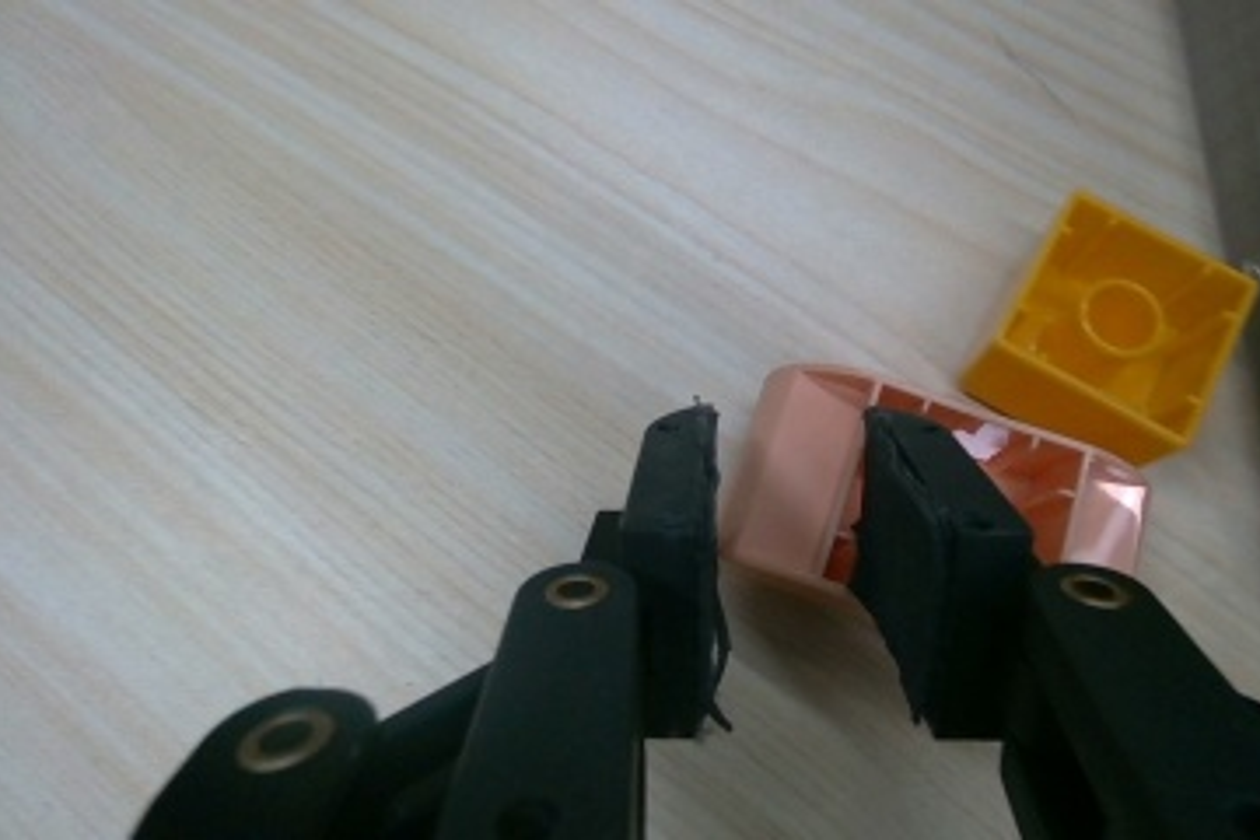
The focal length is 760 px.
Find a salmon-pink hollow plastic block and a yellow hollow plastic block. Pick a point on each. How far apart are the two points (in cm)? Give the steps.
Salmon-pink hollow plastic block: pixel (796, 484), depth: about 9.7 cm
Yellow hollow plastic block: pixel (1114, 327), depth: about 12.2 cm
Offset across the image: about 5.9 cm
Depth offset = 12.2 - 9.7 = 2.5 cm
Total distance = sqrt(offset across the image^2 + depth offset^2) = sqrt(5.9^2 + 2.5^2) = 6.4 cm
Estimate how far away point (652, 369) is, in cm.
13.5
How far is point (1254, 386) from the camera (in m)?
0.14
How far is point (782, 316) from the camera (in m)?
0.14
